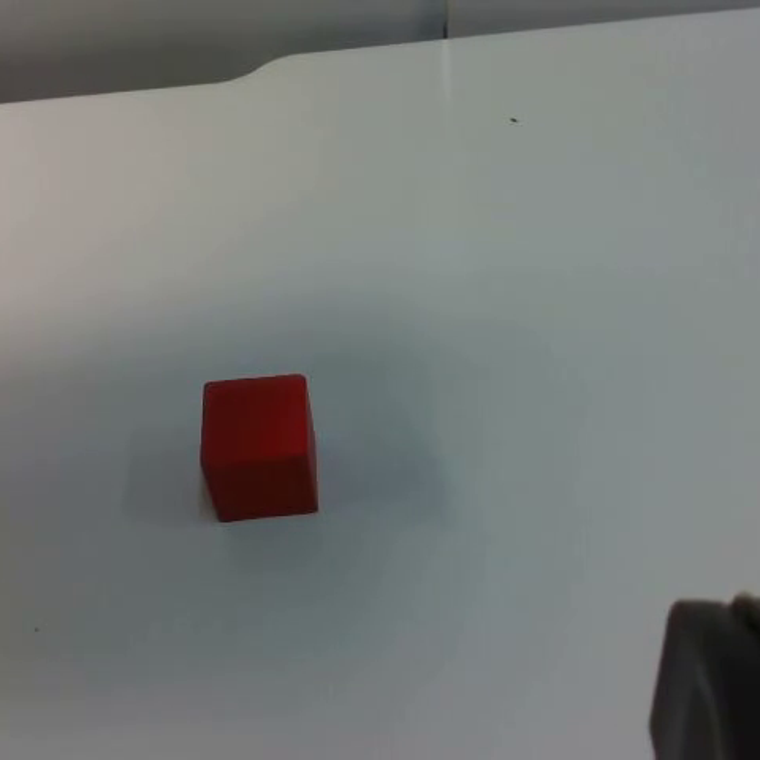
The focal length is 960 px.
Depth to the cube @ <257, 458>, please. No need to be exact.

The depth is 43 centimetres.

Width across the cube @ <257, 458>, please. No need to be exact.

Approximately 5 centimetres.

